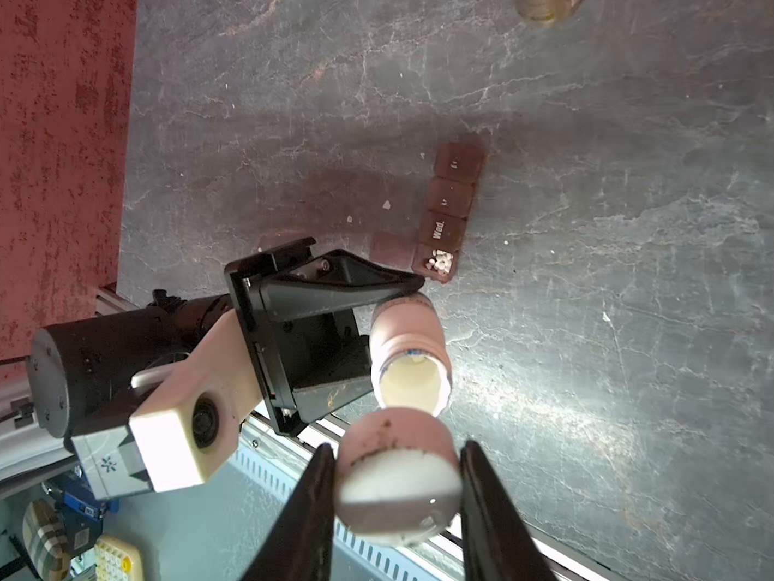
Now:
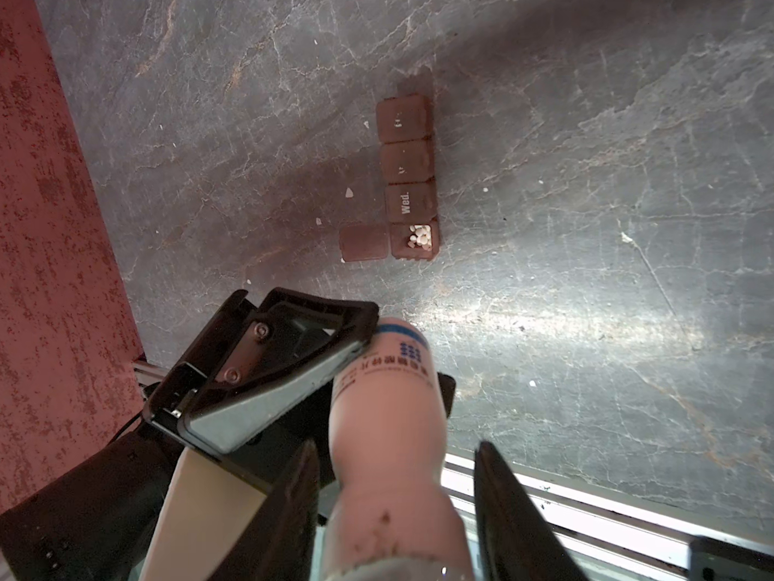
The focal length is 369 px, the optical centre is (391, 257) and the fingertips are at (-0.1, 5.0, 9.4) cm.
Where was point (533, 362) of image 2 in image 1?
[502, 397]
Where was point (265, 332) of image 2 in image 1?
[327, 268]
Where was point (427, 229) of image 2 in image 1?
[448, 258]
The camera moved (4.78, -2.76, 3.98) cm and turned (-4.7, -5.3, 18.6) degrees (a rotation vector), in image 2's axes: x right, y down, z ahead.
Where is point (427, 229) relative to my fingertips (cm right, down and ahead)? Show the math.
Same point in image 1: (448, 258)
Lens distortion: small
Without the rotation = (448, 258) rotated by (4.7, 5.3, -18.6) degrees = (476, 204)
Disparity in x = 476 - 427 = 49 px
Pixels from centre = 476 - 391 = 85 px
Depth = (focal length * move right - pixels from centre * move ahead) / disparity = (369 * 4.78 - 85 * 3.98) / 49 = (1763.82 - 338.3) / 49 = 1425.52 / 49 = 29.1 cm
Right of the camera: about 2.8 cm
Down from the camera: about -2.0 cm
From the fingertips = (right, down, depth) - fingertips = (2.8, -2.0, 29.1) - (-0.1, 5.0, 9.4) = (2.9, -7.0, 19.7) cm
Between the fingers? no
